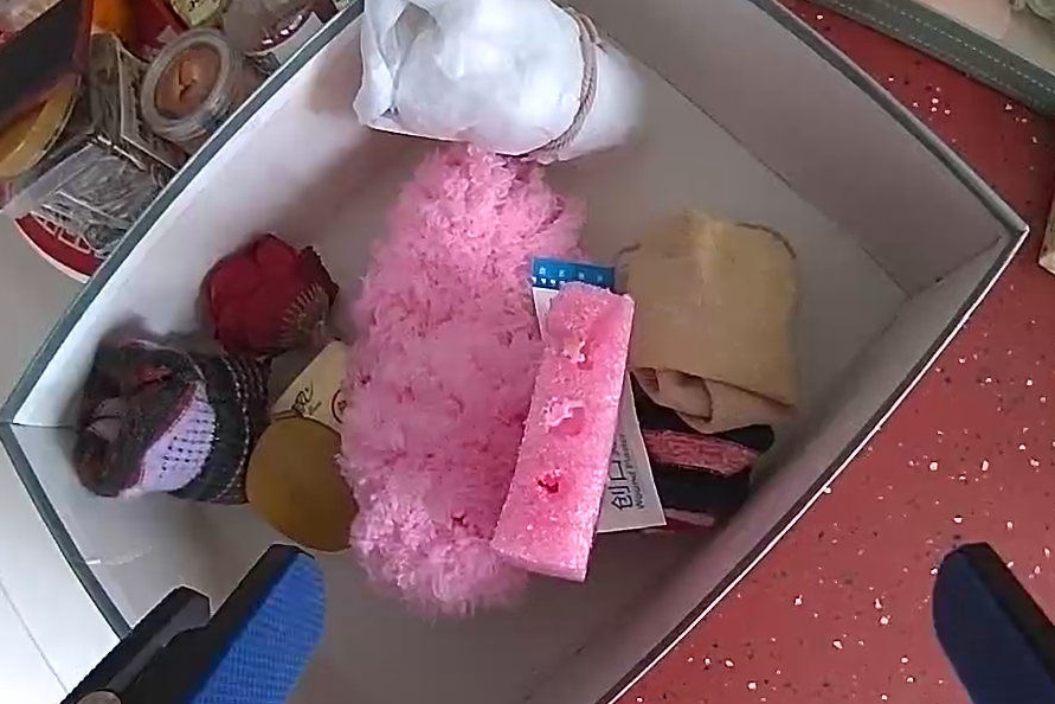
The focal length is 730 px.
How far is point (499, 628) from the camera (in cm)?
27.0
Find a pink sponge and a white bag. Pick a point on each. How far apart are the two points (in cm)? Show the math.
Pink sponge: pixel (570, 437), depth ≈ 16.8 cm
White bag: pixel (481, 58), depth ≈ 20.3 cm
Difference in the image plane ≈ 11.1 cm
Depth difference = 20.3 - 16.8 = 3.5 cm
Distance = √(difference in the image plane² + depth difference²) = √(11.1² + 3.5²) = 11.6 cm
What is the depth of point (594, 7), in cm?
29.1
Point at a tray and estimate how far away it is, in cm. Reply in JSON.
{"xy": [990, 46], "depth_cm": 27.2}
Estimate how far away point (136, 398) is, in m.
0.197
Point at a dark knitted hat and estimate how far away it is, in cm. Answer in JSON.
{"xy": [167, 426], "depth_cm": 20.1}
